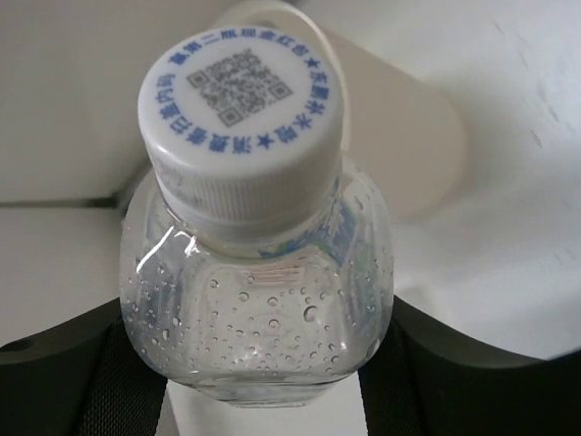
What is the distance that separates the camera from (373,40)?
50.6cm

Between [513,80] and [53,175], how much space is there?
915 millimetres

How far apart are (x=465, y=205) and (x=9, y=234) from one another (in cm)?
98.4

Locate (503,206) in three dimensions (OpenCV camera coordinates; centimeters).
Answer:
(22.0, -1.2, 41.6)

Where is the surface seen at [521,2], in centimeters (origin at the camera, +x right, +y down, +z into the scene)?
(22.4, -20.9, 39.4)

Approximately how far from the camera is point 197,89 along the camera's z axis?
73mm

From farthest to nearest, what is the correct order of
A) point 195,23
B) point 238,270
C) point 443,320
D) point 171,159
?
point 195,23 > point 443,320 > point 238,270 > point 171,159

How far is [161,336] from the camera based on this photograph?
92mm

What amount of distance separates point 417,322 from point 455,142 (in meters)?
0.368

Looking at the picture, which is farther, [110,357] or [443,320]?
[443,320]

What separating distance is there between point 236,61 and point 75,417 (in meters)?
0.073

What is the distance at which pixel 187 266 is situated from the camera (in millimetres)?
90

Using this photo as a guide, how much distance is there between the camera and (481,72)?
422mm

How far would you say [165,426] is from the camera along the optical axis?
0.982 m

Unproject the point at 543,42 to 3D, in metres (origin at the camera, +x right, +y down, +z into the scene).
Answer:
(0.240, -0.166, 0.383)

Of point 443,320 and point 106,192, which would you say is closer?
point 443,320

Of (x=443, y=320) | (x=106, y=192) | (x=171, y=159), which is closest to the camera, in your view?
(x=171, y=159)

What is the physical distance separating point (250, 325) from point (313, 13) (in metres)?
0.577

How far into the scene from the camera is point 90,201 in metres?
1.080

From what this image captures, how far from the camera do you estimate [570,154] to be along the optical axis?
1.224 feet

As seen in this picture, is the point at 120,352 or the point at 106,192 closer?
the point at 120,352

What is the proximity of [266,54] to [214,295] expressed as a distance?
0.052m

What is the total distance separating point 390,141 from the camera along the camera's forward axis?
0.304 meters
